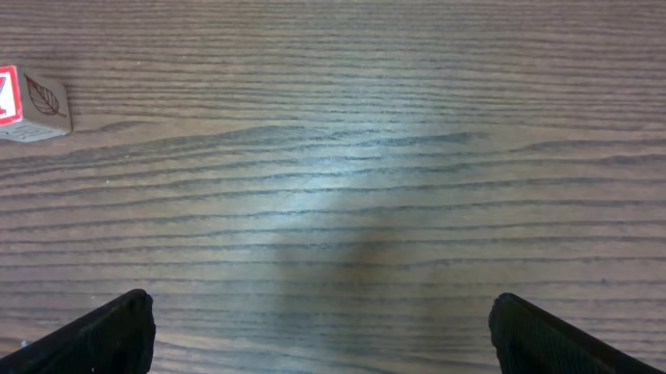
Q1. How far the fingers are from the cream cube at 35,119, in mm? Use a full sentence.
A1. Distance from the claw tips to the cream cube at 35,119 is estimated at 187 mm.

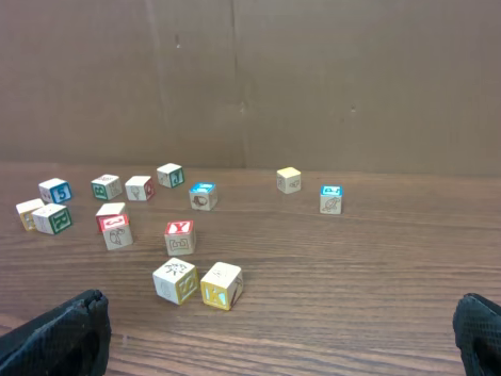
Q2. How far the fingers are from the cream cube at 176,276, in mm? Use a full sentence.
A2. Distance from the claw tips to the cream cube at 176,276 is estimated at 270 mm.

